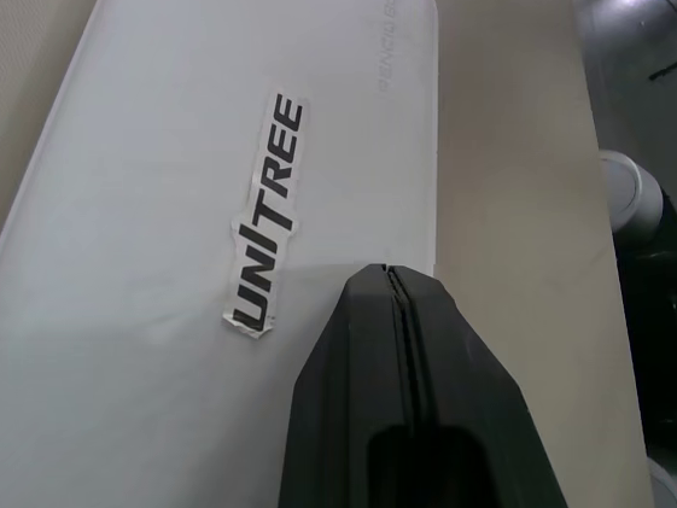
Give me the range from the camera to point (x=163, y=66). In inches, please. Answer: 3.8 inches
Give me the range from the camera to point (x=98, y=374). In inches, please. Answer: 3.0 inches
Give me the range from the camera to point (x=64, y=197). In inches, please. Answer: 3.3 inches
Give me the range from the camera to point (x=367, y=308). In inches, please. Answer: 2.8 inches
